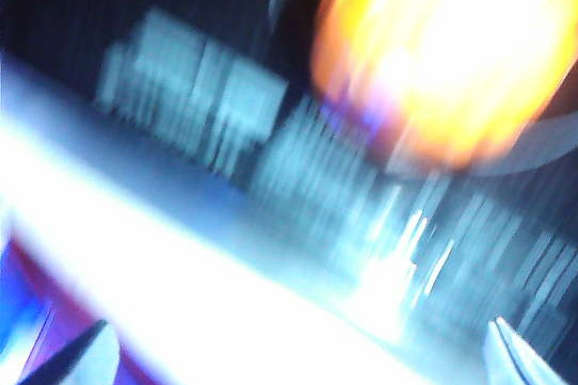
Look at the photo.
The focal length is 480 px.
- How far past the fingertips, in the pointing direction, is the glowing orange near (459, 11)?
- 0.06 m
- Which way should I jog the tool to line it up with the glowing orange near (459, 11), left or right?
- right
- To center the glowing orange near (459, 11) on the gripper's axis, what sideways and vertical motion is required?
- right: 0.04 m, up: 0.04 m
